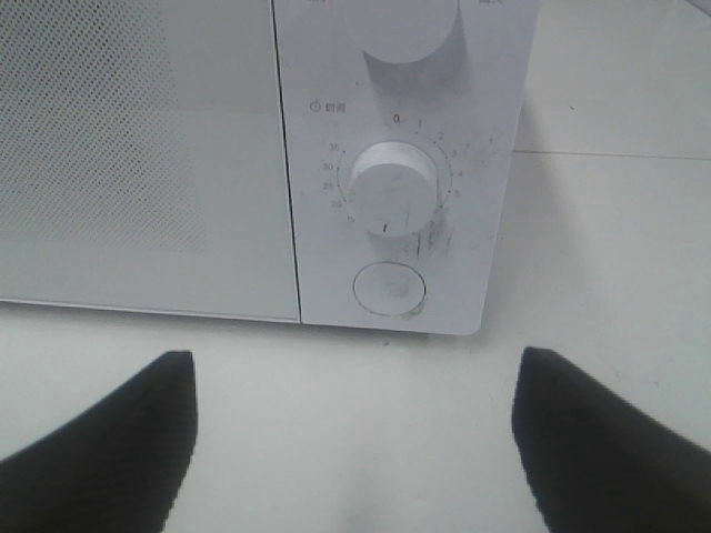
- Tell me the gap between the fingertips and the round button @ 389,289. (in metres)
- approx. 0.155 metres
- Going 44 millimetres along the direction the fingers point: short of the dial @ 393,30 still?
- yes
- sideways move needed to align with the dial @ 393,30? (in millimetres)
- 14 millimetres to the right
